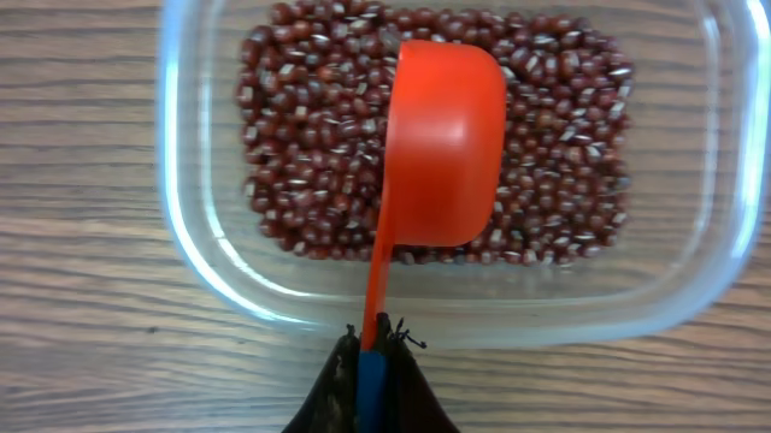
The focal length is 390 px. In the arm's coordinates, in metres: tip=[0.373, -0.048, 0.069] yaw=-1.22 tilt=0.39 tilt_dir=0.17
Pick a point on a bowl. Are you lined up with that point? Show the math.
Bowl: pixel (630, 292)
Where the gripper would land: (370, 284)
Gap right in the image ≈ 0.121 m
Gap up in the image ≈ -0.006 m
Image right, in the arm's axes = (cos(yaw), sin(yaw)) = (cos(-1.22), sin(-1.22)) = (0.344, -0.939)
Image up, in the arm's axes = (-sin(yaw), cos(yaw)) = (0.939, 0.344)
Move = gap right × image right + gap up × image up = 0.121 × (0.344, -0.939) + (-0.006) × (0.939, 0.344) = (0.036, -0.116) m
Goal = tip + move = (0.373, -0.048) + (0.036, -0.116) = (0.409, -0.164) m
Distance to move = √(0.036² + (-0.116)²) = 0.121 m
Lined up (within 0.02 m)? 0.121 ≥ 0.02, so no
